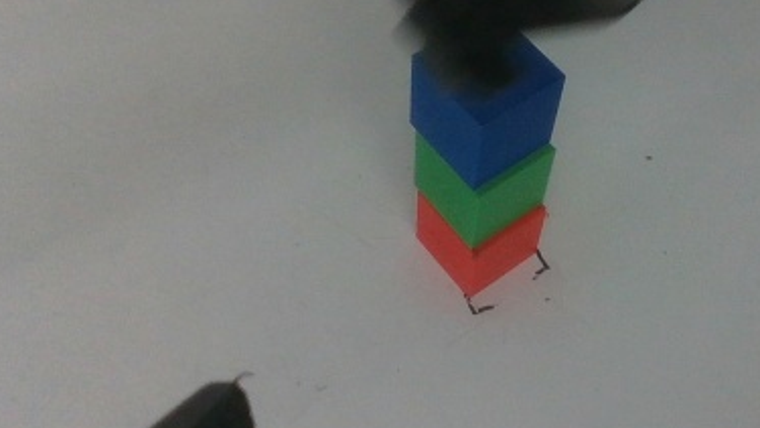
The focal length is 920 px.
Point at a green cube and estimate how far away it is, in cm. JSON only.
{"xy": [479, 209], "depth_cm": 43.5}
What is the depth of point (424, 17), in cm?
30.8
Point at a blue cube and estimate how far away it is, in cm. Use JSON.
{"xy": [485, 128], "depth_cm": 38.1}
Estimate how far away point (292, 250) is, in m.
0.516
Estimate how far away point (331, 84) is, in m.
0.580
